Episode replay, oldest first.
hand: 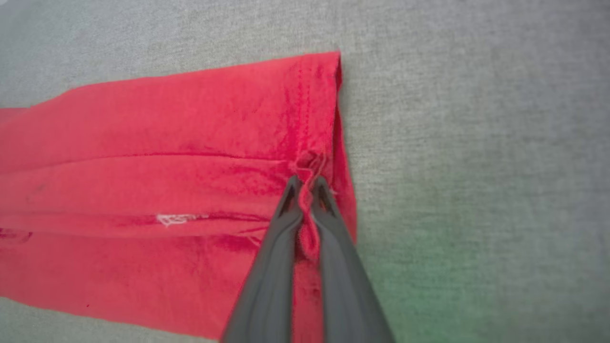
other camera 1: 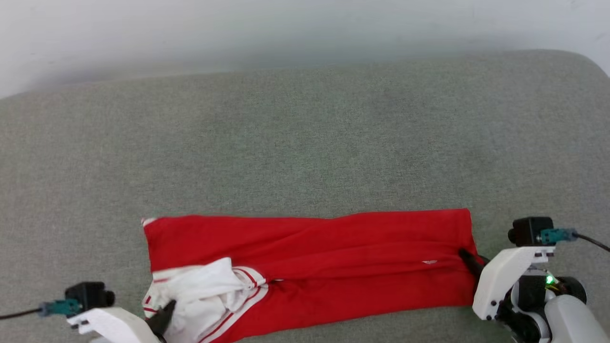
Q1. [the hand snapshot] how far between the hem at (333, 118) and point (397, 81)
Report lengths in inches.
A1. About 1.4 in, straight-line.

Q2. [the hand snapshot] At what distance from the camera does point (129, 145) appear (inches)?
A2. That's 5.0 in.

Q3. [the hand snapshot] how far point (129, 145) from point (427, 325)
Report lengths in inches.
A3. The distance is about 6.6 in.

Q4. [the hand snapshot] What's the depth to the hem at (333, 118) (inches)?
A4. Roughly 3.9 in from the viewpoint.

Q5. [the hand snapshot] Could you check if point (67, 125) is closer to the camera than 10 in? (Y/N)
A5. Y

